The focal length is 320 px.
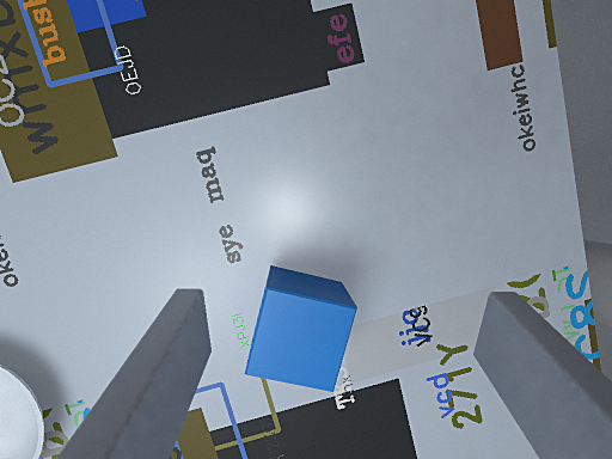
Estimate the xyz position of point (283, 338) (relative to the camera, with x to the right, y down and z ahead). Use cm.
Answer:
(-1.1, 5.4, 15.5)

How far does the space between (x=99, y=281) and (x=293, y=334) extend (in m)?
0.126

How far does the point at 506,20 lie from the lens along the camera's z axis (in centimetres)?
18.8

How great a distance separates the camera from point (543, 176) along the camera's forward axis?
20.2cm

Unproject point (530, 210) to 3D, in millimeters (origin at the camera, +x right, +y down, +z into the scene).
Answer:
(145, -12, 204)

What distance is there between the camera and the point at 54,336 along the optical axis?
0.635 feet

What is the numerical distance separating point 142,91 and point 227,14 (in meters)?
0.065

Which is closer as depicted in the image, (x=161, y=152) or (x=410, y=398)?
(x=161, y=152)

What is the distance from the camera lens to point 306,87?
186 millimetres

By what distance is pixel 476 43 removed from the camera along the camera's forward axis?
189 mm

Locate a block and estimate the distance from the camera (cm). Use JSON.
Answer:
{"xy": [301, 330], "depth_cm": 15.5}

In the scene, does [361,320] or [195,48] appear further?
[361,320]

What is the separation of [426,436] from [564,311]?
0.419 ft

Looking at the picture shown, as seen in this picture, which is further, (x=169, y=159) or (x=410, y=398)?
(x=410, y=398)

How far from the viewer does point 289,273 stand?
7.44 inches

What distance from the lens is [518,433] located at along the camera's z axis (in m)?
0.223

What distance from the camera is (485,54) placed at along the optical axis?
190 mm

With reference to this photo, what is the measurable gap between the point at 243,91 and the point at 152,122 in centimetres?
5.5
